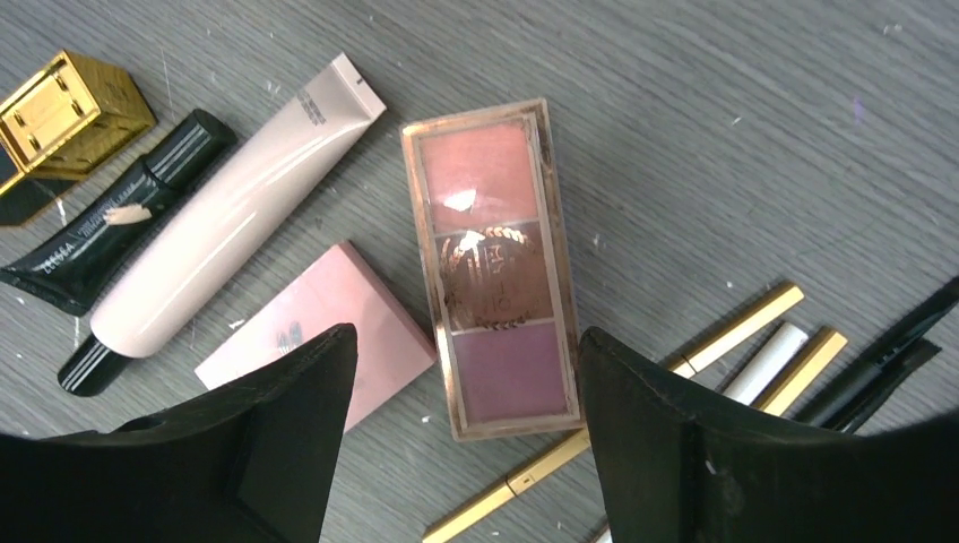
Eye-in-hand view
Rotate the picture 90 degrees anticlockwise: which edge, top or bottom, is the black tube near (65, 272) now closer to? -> bottom
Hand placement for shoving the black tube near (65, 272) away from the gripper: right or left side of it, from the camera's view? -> right
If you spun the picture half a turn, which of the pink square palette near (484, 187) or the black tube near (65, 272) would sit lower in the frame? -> the pink square palette
